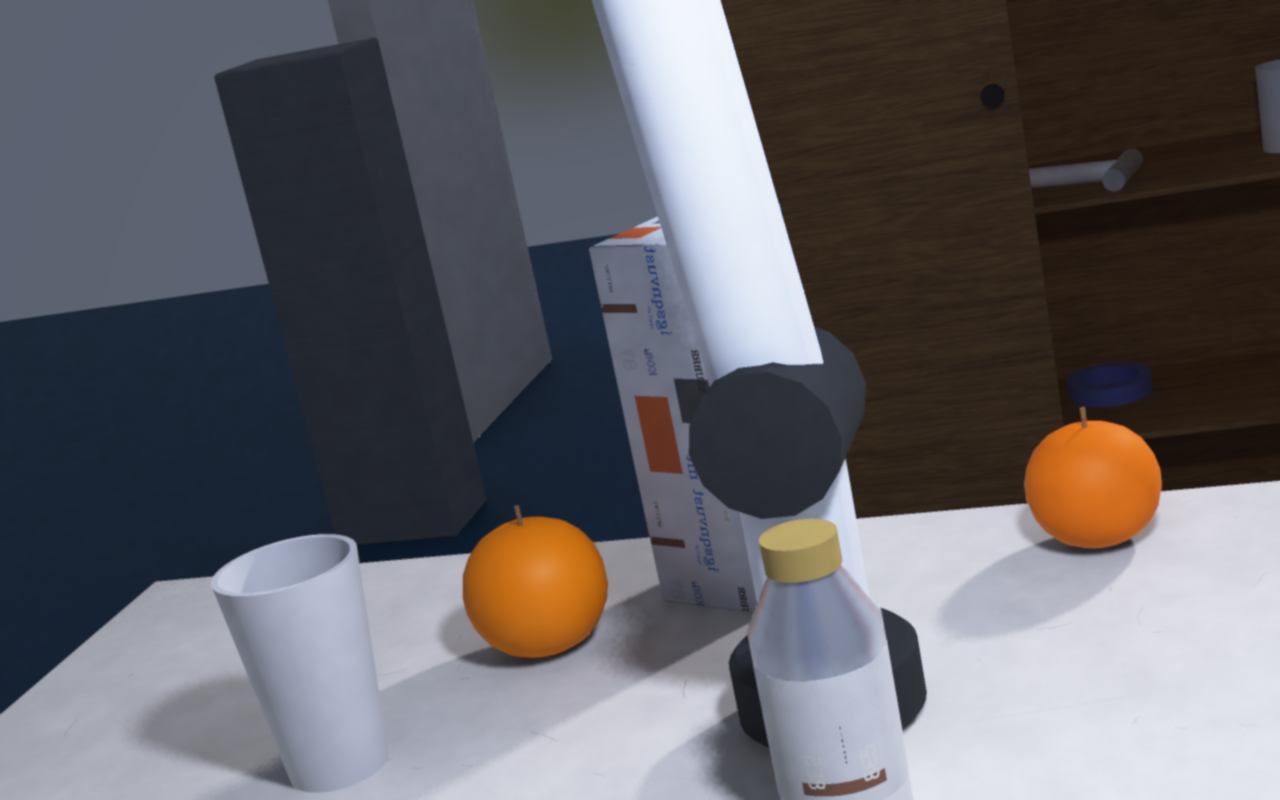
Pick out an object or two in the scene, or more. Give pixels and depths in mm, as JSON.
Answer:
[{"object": "cup", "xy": [308, 656], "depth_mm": 792}]

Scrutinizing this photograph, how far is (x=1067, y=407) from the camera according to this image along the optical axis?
2.358 meters

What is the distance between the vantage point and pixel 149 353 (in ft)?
17.355

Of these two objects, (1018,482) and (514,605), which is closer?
(514,605)

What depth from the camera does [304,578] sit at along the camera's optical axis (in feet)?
2.766

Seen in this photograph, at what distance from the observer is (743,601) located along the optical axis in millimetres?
914

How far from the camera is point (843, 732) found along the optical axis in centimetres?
67.6

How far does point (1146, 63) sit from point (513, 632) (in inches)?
66.87

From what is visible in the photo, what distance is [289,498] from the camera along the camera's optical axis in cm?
368.1

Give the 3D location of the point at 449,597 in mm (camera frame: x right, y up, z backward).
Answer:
(-107, -111, -1015)

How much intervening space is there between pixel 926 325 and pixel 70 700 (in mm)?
1418

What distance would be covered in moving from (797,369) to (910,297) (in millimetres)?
1505

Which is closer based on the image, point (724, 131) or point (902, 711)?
point (724, 131)

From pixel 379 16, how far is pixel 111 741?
2815 millimetres

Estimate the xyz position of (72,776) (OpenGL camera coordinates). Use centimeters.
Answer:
(-28.0, -18.6, -88.7)

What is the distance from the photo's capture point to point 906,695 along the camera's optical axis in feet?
2.501

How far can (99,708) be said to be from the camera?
962 mm

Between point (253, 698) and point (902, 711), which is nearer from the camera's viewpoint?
point (902, 711)
